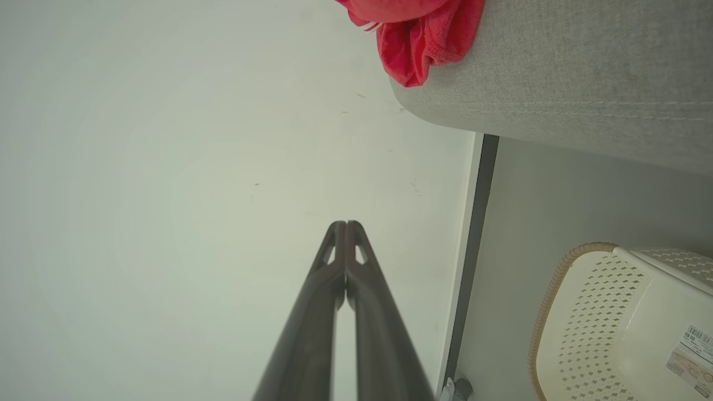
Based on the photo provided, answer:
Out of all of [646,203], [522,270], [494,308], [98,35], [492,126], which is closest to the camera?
[492,126]

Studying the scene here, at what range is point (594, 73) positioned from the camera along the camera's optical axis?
0.13m

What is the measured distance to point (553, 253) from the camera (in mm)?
549

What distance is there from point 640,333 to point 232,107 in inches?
32.16

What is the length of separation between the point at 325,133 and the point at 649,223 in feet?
1.90

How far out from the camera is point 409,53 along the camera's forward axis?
9.06 inches

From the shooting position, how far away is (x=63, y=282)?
2.138ft

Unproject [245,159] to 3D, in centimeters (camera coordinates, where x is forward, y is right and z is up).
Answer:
(60.6, -25.0, 13.6)

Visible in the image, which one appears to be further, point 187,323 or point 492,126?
point 187,323

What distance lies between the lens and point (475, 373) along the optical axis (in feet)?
2.84

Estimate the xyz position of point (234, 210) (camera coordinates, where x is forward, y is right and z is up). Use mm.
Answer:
(654, -297, 24)

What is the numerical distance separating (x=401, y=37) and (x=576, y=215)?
1.572ft

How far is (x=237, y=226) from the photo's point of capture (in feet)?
2.21

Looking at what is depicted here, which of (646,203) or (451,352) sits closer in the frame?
(646,203)

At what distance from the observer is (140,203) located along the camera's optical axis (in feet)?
2.00

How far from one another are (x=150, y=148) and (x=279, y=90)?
304 millimetres

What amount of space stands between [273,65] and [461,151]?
45.2 centimetres

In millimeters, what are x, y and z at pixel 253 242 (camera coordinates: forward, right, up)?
(696, -268, -58)

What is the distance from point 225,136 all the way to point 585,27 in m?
0.61

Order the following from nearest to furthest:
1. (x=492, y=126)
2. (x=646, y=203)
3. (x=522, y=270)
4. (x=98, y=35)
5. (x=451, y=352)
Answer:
(x=492, y=126) < (x=646, y=203) < (x=98, y=35) < (x=522, y=270) < (x=451, y=352)

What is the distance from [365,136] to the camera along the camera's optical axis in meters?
0.61

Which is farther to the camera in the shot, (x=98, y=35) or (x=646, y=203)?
(x=98, y=35)

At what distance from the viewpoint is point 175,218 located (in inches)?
25.09
